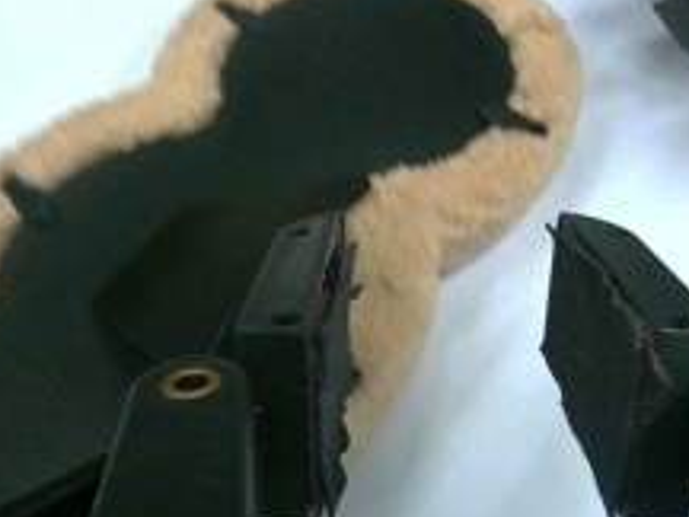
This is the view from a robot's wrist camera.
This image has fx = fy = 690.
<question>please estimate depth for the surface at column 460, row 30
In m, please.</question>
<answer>about 0.212m</answer>
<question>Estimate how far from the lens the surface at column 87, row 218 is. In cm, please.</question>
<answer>about 18.3cm</answer>
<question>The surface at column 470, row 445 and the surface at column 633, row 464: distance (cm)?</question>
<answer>about 9.4cm</answer>
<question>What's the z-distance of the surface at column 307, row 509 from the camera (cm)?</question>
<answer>about 8.1cm</answer>
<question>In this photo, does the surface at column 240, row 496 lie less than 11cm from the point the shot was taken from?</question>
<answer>yes</answer>
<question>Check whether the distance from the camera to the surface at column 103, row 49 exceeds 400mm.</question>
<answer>no</answer>
